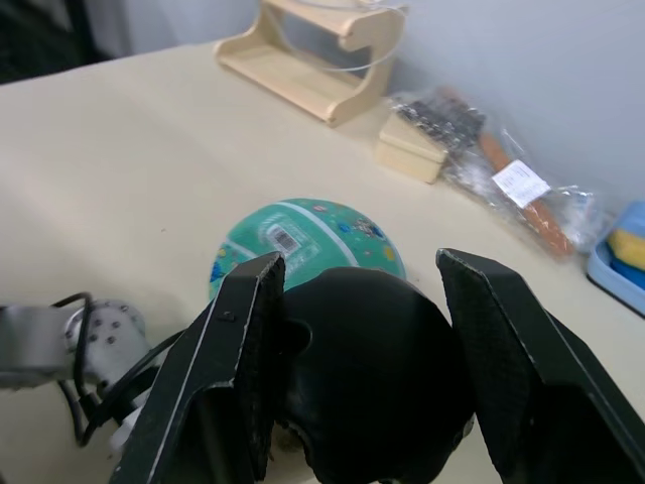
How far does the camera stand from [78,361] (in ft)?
0.925

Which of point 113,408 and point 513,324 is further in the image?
point 113,408

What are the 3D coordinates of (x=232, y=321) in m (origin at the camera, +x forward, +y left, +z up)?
(0.065, 0.014, -0.013)

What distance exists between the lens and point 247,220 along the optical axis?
34.0 centimetres

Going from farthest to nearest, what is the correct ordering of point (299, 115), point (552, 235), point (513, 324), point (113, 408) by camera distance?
point (299, 115)
point (552, 235)
point (113, 408)
point (513, 324)

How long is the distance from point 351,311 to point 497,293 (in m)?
0.026

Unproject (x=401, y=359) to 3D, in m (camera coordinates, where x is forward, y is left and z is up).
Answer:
(0.074, -0.015, -0.022)

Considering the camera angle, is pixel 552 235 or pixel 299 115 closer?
pixel 552 235

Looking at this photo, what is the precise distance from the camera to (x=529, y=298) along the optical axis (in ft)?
0.219

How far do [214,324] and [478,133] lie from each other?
62.9 cm

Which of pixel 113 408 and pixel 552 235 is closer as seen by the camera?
pixel 113 408

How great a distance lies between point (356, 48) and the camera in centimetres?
60.4

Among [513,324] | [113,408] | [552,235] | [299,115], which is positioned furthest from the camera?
[299,115]

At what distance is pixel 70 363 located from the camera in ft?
0.944

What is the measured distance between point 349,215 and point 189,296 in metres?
0.204

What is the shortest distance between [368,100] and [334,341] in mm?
696

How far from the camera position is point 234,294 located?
0.071m

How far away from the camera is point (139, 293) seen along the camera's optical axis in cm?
40.7

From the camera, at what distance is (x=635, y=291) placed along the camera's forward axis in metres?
0.486

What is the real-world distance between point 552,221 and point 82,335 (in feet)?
1.825

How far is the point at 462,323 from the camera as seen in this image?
8.3 centimetres

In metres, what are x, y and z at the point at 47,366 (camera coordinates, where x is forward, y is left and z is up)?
(0.279, 0.194, -0.090)
